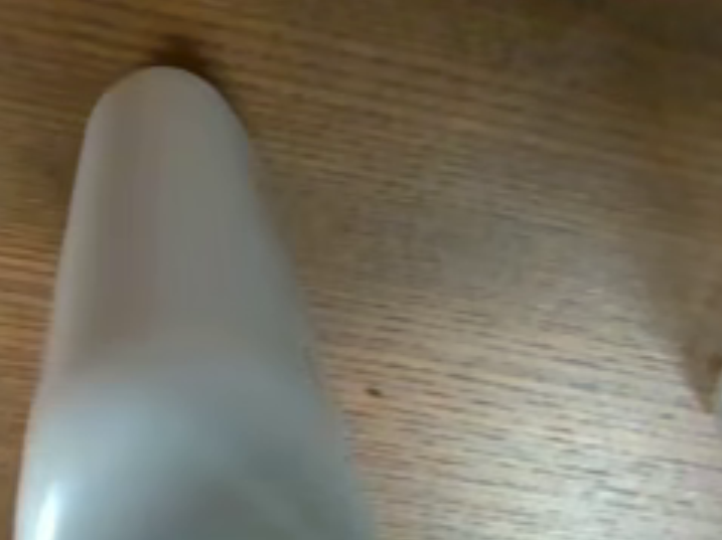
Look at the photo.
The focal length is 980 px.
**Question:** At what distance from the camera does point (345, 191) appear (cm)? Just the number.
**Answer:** 16.9

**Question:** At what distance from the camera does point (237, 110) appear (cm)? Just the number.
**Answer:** 16.1

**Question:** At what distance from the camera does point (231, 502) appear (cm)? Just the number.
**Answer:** 8.4

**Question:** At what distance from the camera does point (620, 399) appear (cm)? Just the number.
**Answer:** 19.4

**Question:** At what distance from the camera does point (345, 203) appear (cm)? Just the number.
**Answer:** 17.0

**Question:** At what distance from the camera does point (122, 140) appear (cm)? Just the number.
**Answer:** 13.4

